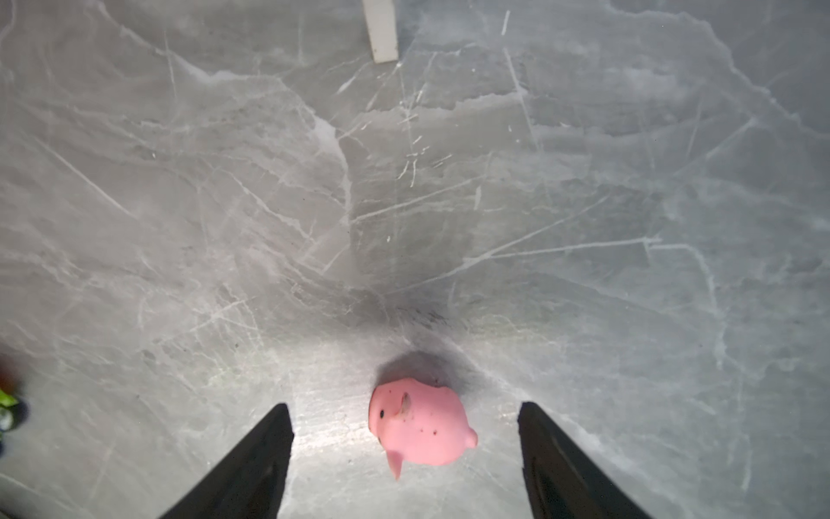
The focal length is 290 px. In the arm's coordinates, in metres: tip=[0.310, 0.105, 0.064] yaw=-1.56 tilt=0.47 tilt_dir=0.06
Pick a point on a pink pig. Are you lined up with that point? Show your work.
Pink pig: pixel (419, 426)
Going straight down, the gripper lands at: (410, 359)
Offset right in the image: about 0.005 m
Offset up in the image: about -0.018 m
Image right, in the arm's axes = (cos(yaw), sin(yaw)) = (cos(-1.56), sin(-1.56)) = (0.011, -1.000)
Image up, in the arm's axes = (-sin(yaw), cos(yaw)) = (1.000, 0.011)
Move = offset right * image right + offset up * image up = 0.005 * (0.011, -1.000) + (-0.018) * (1.000, 0.011) = (-0.018, -0.005) m
Goal = tip + move = (0.310, 0.105) + (-0.018, -0.005) = (0.292, 0.100) m
Distance to move = sqrt((-0.018)^2 + (-0.005)^2) = 0.019 m
Lined up (within 0.02 m)? 0.019 < 0.02, so yes
